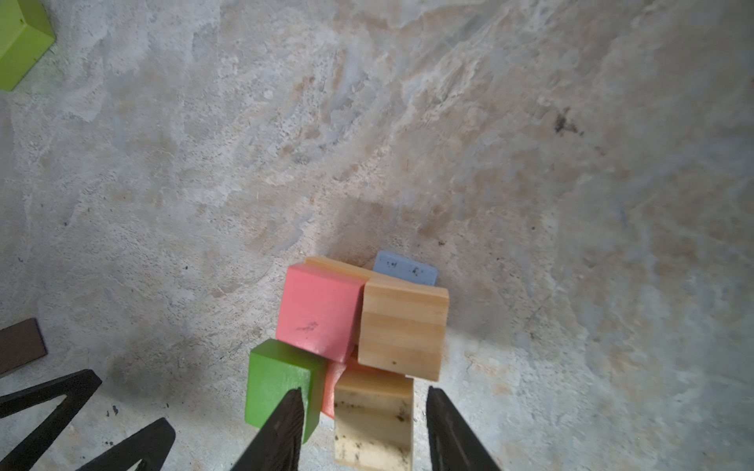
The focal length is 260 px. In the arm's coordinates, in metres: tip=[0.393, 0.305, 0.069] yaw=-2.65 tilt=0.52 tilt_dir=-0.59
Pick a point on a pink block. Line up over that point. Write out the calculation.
Pink block: at (320, 306)
Where the gripper would land: (363, 398)
Offset right in the image ≈ -0.017 m
Offset up in the image ≈ 0.032 m
Image right, in the arm's axes = (cos(yaw), sin(yaw)) = (cos(-2.65), sin(-2.65)) = (-0.882, -0.472)
Image up, in the arm's axes = (-sin(yaw), cos(yaw)) = (0.472, -0.882)
Move = offset right × image right + offset up × image up = -0.017 × (-0.882, -0.472) + 0.032 × (0.472, -0.882) = (0.030, -0.020) m
Goal = tip + move = (0.393, 0.305) + (0.030, -0.020) = (0.423, 0.285) m
Length of the move = √(0.030² + (-0.020)²) = 0.036 m
Already lined up (within 0.02 m)? 0.036 ≥ 0.02, so no
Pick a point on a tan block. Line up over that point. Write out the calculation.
Tan block: at (373, 396)
Where the gripper would land: (363, 398)
Offset right in the image ≈ 0.003 m
Offset up in the image ≈ 0.002 m
Image right, in the arm's axes = (cos(yaw), sin(yaw)) = (cos(-2.65), sin(-2.65)) = (-0.882, -0.472)
Image up, in the arm's axes = (-sin(yaw), cos(yaw)) = (0.472, -0.882)
Move = offset right × image right + offset up × image up = 0.003 × (-0.882, -0.472) + 0.002 × (0.472, -0.882) = (-0.002, -0.003) m
Goal = tip + move = (0.393, 0.305) + (-0.002, -0.003) = (0.391, 0.302) m
Length of the move = √((-0.002)² + (-0.003)²) = 0.004 m
Already lined up (within 0.02 m)? 0.004 < 0.02, so yes
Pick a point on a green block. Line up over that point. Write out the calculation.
Green block: at (284, 368)
Where the gripper would land: (363, 398)
Offset right in the image ≈ -0.033 m
Offset up in the image ≈ 0.008 m
Image right, in the arm's axes = (cos(yaw), sin(yaw)) = (cos(-2.65), sin(-2.65)) = (-0.882, -0.472)
Image up, in the arm's axes = (-sin(yaw), cos(yaw)) = (0.472, -0.882)
Move = offset right × image right + offset up × image up = -0.033 × (-0.882, -0.472) + 0.008 × (0.472, -0.882) = (0.033, 0.009) m
Goal = tip + move = (0.393, 0.305) + (0.033, 0.009) = (0.426, 0.314) m
Length of the move = √(0.033² + 0.009²) = 0.034 m
Already lined up (within 0.02 m)? 0.034 ≥ 0.02, so no
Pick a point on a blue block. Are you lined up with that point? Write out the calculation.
Blue block: at (394, 265)
Where the gripper would land: (363, 398)
Offset right in the image ≈ 0.007 m
Offset up in the image ≈ 0.045 m
Image right, in the arm's axes = (cos(yaw), sin(yaw)) = (cos(-2.65), sin(-2.65)) = (-0.882, -0.472)
Image up, in the arm's axes = (-sin(yaw), cos(yaw)) = (0.472, -0.882)
Move = offset right × image right + offset up × image up = 0.007 × (-0.882, -0.472) + 0.045 × (0.472, -0.882) = (0.015, -0.043) m
Goal = tip + move = (0.393, 0.305) + (0.015, -0.043) = (0.408, 0.262) m
Length of the move = √(0.015² + (-0.043)²) = 0.046 m
Lined up (within 0.02 m)? 0.046 ≥ 0.02, so no
